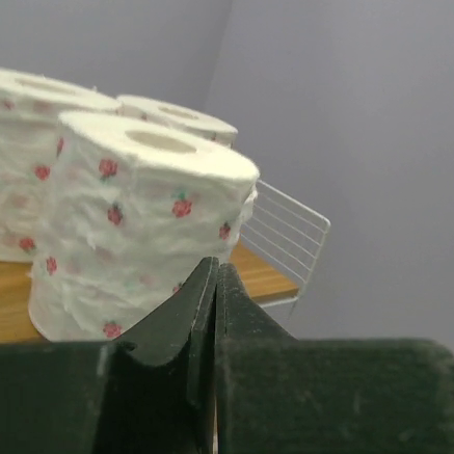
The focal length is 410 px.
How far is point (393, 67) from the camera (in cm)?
50.5
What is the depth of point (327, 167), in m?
0.597
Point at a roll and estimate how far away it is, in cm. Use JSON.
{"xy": [148, 197], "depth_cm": 18.4}
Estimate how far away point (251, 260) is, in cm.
39.5
